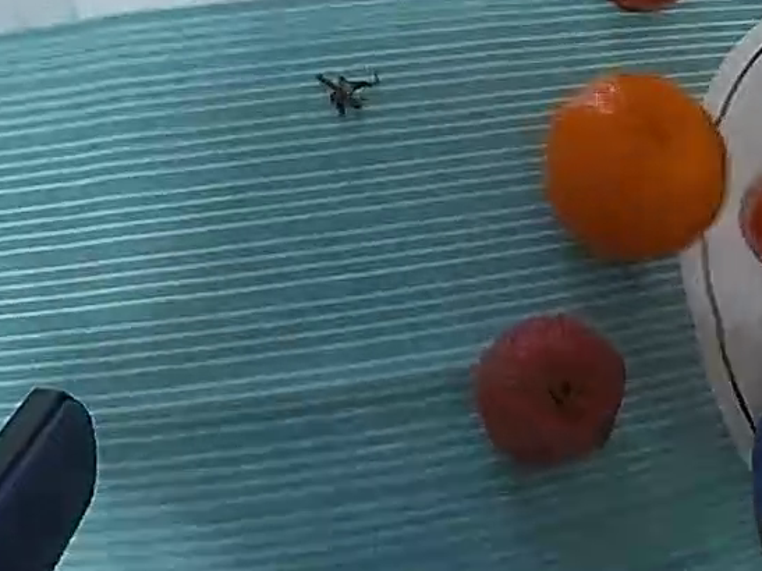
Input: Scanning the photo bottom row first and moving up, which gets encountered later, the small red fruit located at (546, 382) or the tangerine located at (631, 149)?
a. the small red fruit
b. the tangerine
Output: b
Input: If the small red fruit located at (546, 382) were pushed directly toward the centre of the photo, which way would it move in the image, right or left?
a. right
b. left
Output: b
